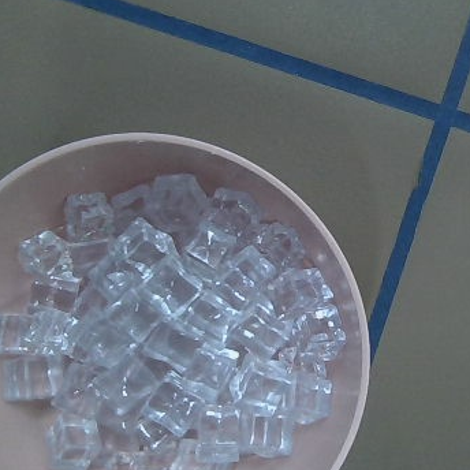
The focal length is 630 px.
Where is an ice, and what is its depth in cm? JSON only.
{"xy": [71, 436], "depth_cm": 33.4}
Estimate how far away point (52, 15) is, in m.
0.363
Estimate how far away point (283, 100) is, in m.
0.369
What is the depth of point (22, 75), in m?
0.366
